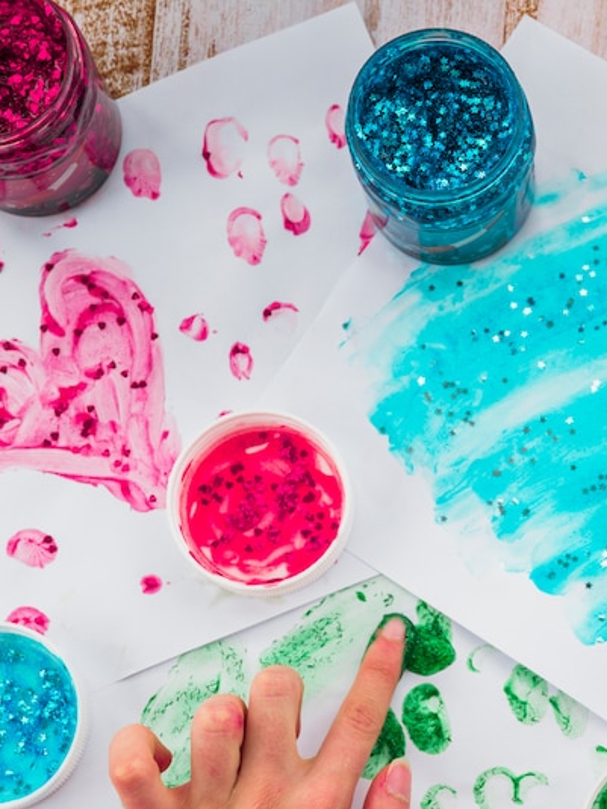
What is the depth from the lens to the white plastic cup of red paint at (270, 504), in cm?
53.0
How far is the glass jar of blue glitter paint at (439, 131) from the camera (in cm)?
50.0
